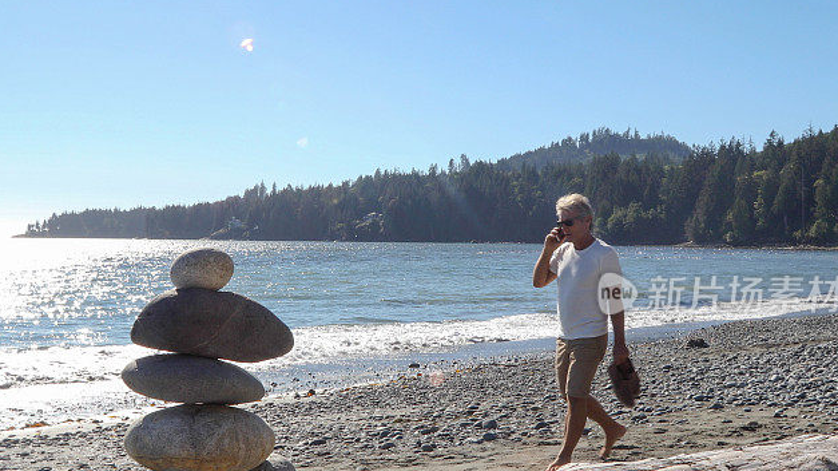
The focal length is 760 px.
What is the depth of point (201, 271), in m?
4.527
